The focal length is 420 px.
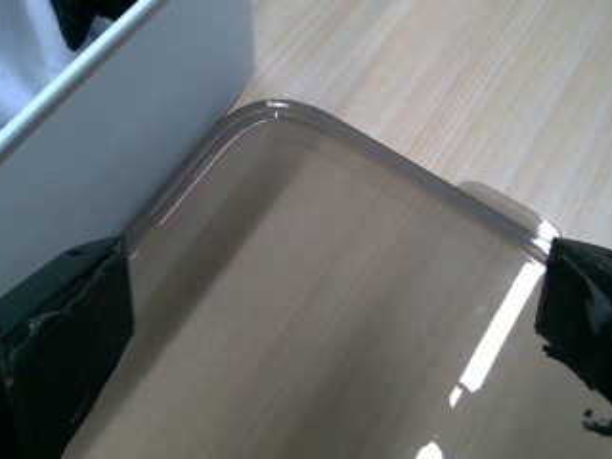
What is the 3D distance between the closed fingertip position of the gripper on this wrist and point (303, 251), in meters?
0.049

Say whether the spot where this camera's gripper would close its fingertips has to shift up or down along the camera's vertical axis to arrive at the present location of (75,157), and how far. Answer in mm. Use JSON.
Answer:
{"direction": "up", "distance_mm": 27}

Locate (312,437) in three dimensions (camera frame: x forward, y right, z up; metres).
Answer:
(0.140, 0.002, -0.070)

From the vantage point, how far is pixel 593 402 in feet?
0.472

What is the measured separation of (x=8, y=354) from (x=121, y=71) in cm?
8.0

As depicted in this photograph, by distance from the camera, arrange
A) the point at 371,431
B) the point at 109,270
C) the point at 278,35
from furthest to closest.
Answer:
the point at 278,35
the point at 371,431
the point at 109,270

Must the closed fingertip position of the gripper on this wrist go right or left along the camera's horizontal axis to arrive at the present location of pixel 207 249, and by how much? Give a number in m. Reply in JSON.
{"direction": "left", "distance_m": 0.045}

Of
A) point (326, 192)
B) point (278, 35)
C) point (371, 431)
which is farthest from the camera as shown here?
point (278, 35)

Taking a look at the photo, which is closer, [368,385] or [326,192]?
[368,385]

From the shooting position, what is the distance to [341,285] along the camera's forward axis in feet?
0.517

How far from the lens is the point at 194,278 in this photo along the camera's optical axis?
0.520 feet

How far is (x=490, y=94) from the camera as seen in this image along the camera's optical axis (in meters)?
0.187

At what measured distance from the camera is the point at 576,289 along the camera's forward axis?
0.079 metres

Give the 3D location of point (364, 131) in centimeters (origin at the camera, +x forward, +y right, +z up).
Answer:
(18.0, 2.5, 4.3)

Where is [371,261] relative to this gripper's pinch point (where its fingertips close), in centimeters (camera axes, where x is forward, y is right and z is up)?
(4.7, 1.8, -0.5)

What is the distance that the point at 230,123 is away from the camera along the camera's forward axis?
0.177 meters

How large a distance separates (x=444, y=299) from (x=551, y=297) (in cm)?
7.2

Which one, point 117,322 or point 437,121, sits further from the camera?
point 437,121

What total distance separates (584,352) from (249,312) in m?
0.106

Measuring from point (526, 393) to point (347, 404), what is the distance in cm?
6.2

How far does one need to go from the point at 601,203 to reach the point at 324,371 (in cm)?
13.0

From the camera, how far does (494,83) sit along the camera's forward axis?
0.189m

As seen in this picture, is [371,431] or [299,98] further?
[299,98]

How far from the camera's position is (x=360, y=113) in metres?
0.183

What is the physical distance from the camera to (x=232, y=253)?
0.162 m

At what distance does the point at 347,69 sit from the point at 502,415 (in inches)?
6.04

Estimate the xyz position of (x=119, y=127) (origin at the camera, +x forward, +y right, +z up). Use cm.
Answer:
(12.1, -5.5, 3.0)
